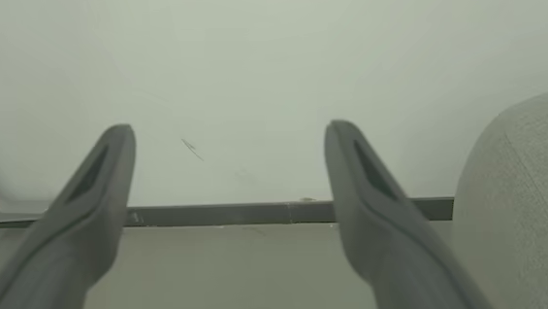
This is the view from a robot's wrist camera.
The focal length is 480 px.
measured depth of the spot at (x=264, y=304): 80.2 cm.
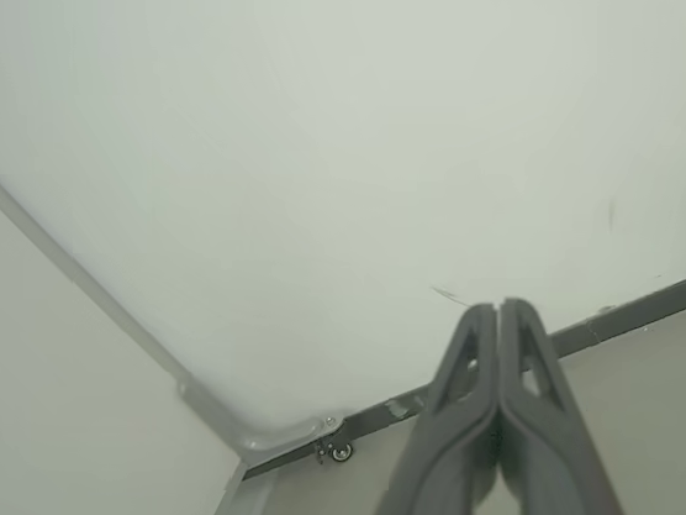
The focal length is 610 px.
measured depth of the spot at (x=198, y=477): 106.8 cm.
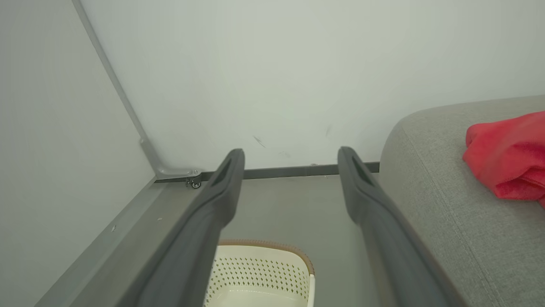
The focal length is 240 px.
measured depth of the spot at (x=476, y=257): 23.6 cm.
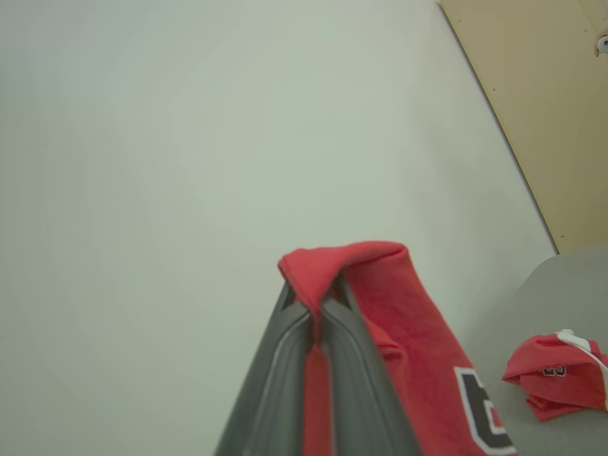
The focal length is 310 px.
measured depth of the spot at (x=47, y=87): 73.8 cm.
